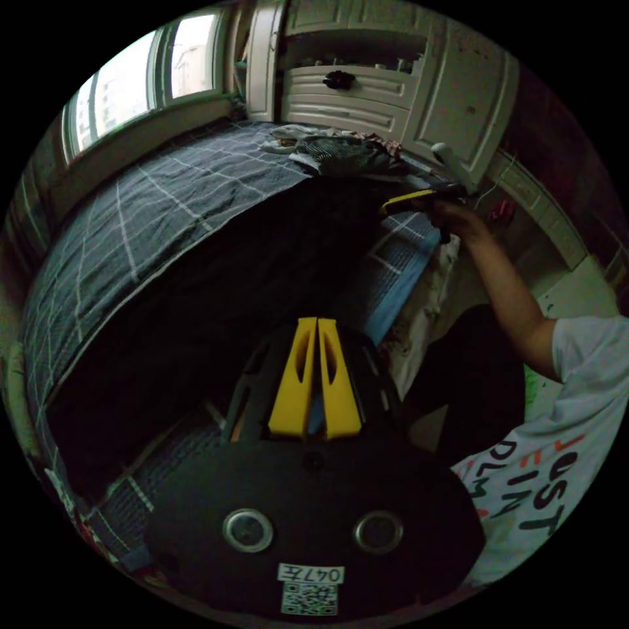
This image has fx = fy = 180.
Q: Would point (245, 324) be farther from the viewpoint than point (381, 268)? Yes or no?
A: no
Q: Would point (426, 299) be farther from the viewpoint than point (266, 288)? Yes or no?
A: yes
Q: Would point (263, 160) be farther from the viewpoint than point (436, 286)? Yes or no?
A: yes
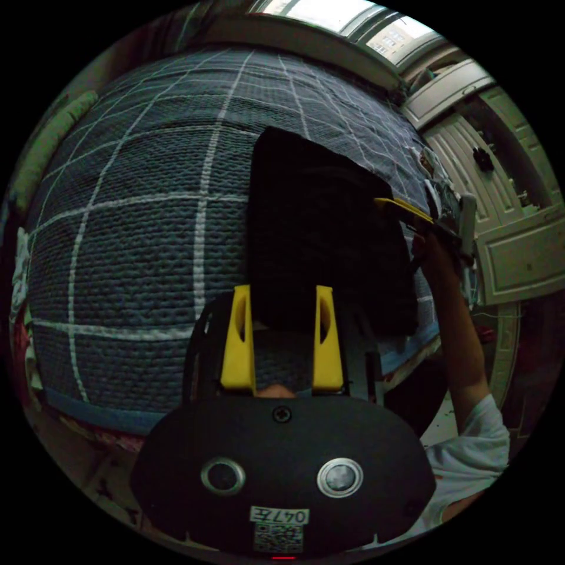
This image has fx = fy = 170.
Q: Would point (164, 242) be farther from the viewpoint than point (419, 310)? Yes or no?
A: no
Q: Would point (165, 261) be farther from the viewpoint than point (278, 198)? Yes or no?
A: no
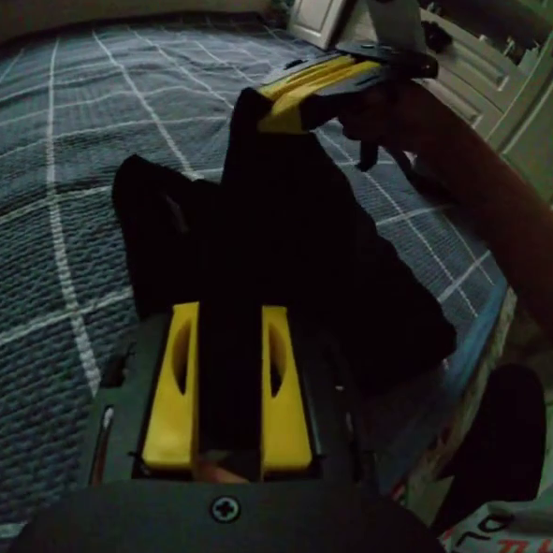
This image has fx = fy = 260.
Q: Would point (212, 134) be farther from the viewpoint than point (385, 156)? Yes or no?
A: no
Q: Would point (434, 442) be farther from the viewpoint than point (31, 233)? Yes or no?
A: yes
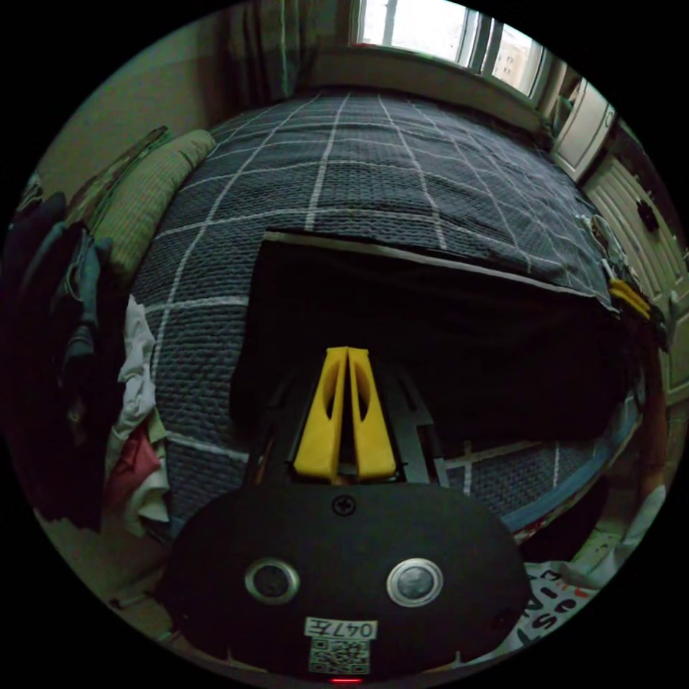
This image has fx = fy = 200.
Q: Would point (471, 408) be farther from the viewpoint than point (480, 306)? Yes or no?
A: no
